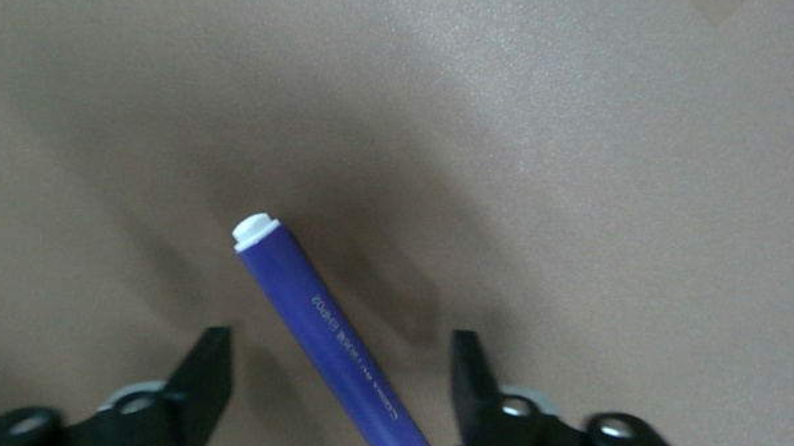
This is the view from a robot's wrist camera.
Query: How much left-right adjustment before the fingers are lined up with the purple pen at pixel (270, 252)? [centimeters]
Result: left: 1.8 cm
